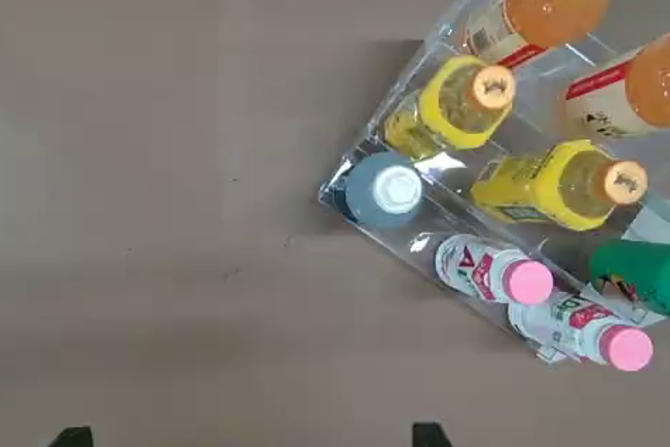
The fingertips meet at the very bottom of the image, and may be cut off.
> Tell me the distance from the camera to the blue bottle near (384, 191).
446 millimeters
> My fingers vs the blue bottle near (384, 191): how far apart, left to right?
86 millimeters to the right
